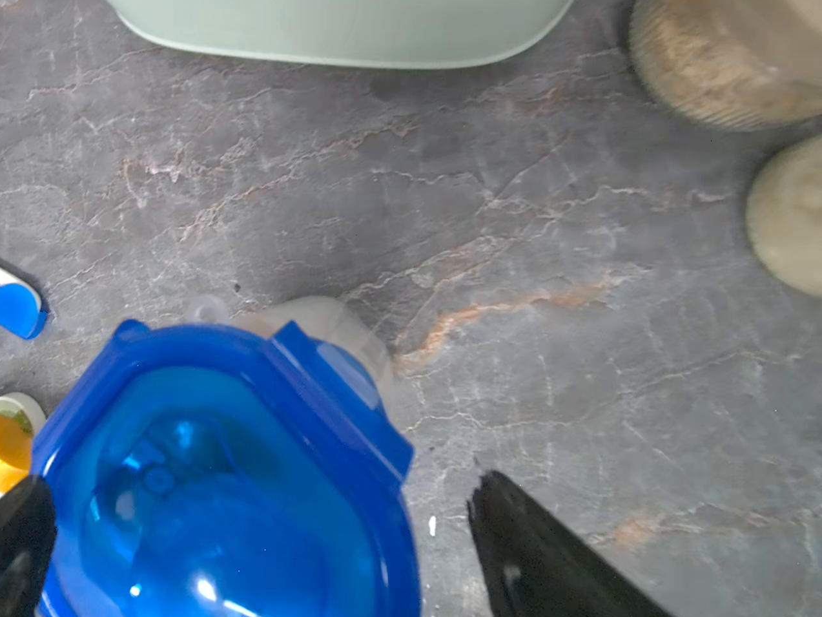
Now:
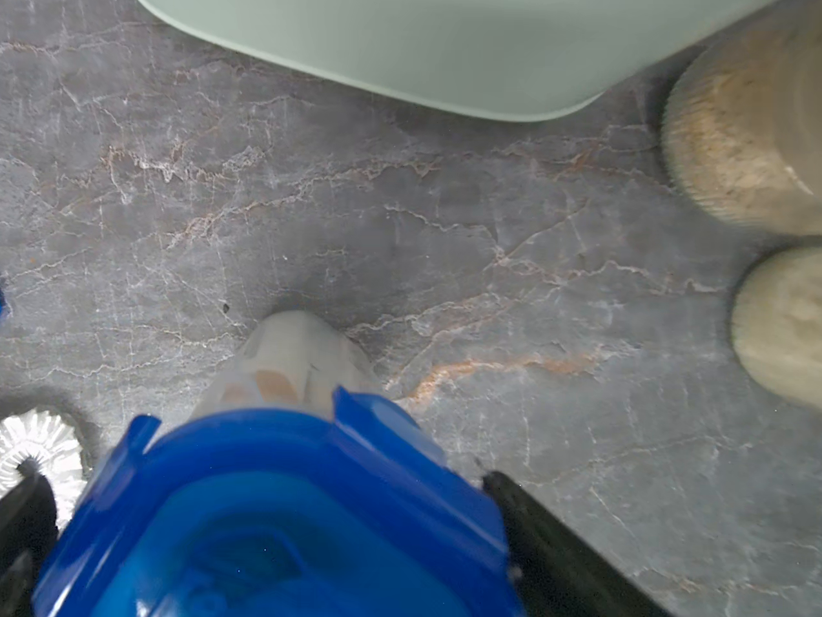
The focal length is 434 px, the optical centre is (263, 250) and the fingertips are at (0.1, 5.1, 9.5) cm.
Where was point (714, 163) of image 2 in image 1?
[683, 66]
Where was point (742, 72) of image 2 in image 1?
out of view
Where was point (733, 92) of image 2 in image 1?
out of view
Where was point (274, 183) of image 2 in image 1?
[267, 166]
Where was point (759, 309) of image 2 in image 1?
[769, 206]
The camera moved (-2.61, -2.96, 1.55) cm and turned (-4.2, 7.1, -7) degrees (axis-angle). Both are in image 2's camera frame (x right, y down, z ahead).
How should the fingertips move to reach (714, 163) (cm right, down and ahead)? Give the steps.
Match in image 1: (683, 66)
Lens distortion: small
Corrected for the turn = (683, 66) rotated by (4.2, -7.1, 7) degrees = (618, 95)
Disparity in x = 618 - 714 = -96 px
Pixels from centre = 618 - 263 = 355 px
Depth = (focal length * move right - pixels from centre * move ahead) / disparity = (434 * (-2.61) - 355 * 1.55) / (-96) = (-1132.74 - 550.25) / (-96) = -1682.99 / (-96) = 17.5 cm
Right of the camera: about 18.3 cm
Down from the camera: about -3.3 cm
Offset = (right, down, depth) - fingertips = (18.3, -3.3, 17.5) - (0.1, 5.1, 9.5) = (18.2, -8.4, 8.0) cm
Between the fingers? no
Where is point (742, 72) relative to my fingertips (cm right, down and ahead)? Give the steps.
Match in image 1: out of view, so can't triangulate
Estimated depth: about 16.0 cm
Right of the camera: about 17.8 cm
Down from the camera: about -6.1 cm
Offset = (right, down, depth) - fingertips = (17.8, -6.1, 16.0) - (0.1, 5.1, 9.5) = (17.7, -11.2, 6.5) cm
Between the fingers? no
